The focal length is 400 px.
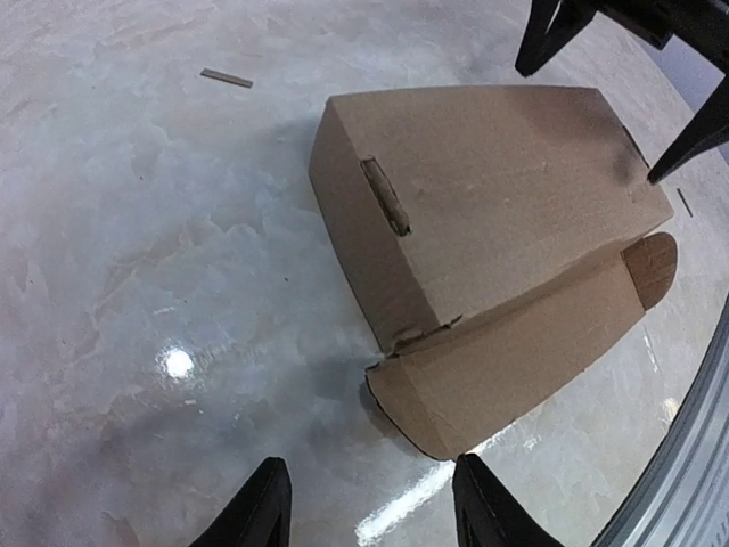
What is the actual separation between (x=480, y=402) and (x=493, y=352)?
0.02 meters

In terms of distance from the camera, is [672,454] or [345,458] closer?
[345,458]

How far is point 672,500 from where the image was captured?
7.07 inches

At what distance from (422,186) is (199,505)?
0.459ft

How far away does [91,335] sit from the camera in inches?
5.17

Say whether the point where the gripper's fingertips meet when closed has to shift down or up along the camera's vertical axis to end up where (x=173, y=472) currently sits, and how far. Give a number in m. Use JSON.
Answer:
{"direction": "down", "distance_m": 0.022}

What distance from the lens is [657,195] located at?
18.3 cm

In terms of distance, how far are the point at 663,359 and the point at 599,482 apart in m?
0.10

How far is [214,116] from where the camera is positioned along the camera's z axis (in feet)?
0.59

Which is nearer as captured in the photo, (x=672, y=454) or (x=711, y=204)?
(x=672, y=454)

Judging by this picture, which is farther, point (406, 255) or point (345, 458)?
point (345, 458)

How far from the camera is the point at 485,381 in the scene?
0.17m

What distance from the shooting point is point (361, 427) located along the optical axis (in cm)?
15.1

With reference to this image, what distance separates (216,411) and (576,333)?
17.7 centimetres

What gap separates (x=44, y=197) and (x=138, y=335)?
0.08 meters

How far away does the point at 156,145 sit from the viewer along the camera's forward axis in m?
0.17

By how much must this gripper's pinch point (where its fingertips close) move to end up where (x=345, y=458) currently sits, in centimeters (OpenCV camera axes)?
(-0.9, 2.0, 5.0)

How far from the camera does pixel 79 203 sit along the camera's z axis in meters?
0.15

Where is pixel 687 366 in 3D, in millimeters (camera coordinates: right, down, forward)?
(234, 67, 222)

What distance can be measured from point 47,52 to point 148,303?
18.4cm

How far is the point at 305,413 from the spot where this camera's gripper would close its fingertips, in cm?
5.8

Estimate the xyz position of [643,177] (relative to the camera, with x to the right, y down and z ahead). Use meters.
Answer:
(0.155, -0.054, 0.183)

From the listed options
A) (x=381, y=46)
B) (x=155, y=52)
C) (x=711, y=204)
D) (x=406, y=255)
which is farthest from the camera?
(x=711, y=204)

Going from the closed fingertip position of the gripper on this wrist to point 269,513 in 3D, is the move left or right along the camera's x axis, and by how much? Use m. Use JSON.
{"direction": "left", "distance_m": 0.022}

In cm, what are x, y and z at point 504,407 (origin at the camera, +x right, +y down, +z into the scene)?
(6.2, 5.9, 16.6)

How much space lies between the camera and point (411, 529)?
0.14 meters

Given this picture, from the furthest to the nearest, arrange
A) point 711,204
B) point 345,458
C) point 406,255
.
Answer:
point 711,204 → point 345,458 → point 406,255
